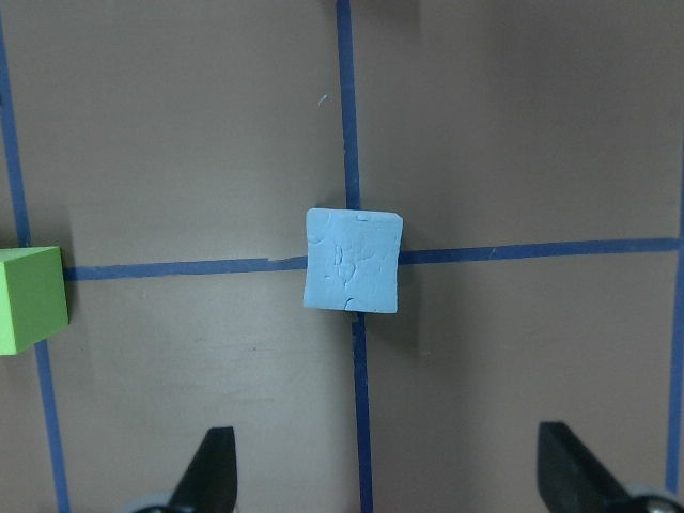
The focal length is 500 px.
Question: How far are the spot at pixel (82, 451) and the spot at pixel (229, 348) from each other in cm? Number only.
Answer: 13.6

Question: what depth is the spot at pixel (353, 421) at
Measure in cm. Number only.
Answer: 36.0

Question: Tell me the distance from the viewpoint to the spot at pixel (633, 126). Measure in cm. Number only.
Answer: 32.5

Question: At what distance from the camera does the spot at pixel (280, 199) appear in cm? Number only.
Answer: 33.8

